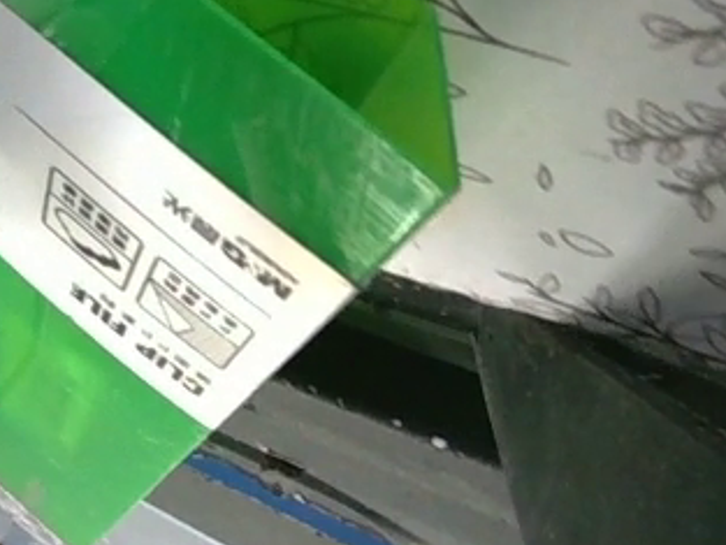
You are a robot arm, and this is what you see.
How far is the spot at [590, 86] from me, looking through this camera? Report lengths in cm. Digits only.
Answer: 9.0
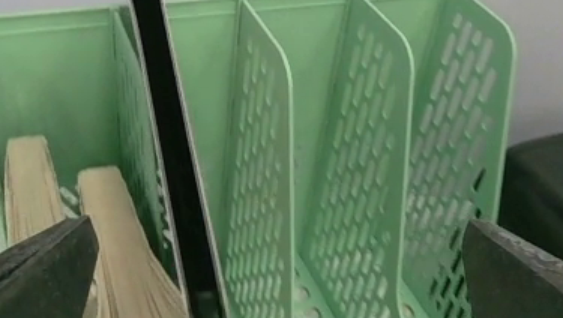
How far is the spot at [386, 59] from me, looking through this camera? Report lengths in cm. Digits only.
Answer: 41.0
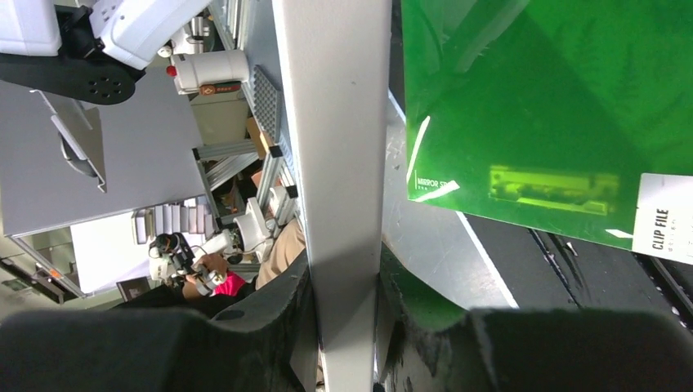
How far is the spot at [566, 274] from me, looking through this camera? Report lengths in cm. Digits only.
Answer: 29.1
